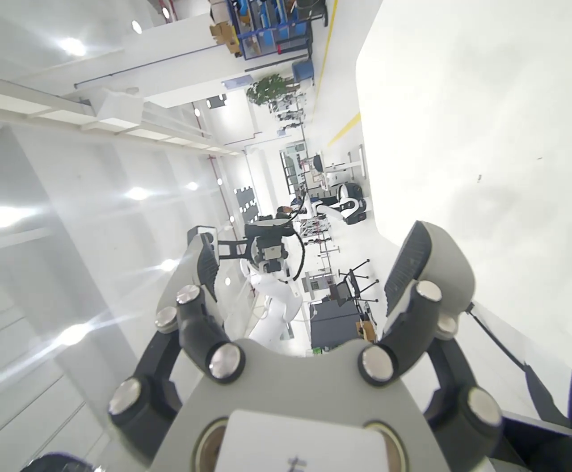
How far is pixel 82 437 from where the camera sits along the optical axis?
10.166 ft

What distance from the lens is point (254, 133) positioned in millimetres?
6704

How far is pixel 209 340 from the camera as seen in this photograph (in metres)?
0.067

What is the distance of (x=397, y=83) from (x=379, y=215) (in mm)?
406

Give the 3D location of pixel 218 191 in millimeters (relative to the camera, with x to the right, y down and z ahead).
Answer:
(-3116, -1091, 7275)

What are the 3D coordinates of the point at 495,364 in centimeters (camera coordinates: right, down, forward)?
(117.5, 87.9, 121.3)

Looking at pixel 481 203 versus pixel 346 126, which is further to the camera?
pixel 346 126

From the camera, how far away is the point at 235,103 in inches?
249.80

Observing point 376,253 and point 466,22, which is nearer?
point 466,22

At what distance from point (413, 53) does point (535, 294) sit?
407 millimetres

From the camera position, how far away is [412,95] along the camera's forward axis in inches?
14.93

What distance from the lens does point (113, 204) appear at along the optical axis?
13.953 feet

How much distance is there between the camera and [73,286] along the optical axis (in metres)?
3.467

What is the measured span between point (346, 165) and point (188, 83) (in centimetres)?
375.1

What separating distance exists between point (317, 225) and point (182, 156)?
468.8 centimetres

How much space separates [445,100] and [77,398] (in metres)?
6.010

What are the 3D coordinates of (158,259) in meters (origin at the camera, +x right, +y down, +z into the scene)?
(-3.553, 0.935, 4.869)

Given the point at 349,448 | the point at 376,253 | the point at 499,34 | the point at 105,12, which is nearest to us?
the point at 349,448

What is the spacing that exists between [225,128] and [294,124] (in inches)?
94.51

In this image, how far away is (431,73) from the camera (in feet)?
1.044

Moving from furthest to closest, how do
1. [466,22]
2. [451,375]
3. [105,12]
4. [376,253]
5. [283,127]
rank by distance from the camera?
[283,127]
[105,12]
[376,253]
[466,22]
[451,375]

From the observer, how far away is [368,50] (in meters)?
0.506

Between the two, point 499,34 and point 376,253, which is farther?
point 376,253
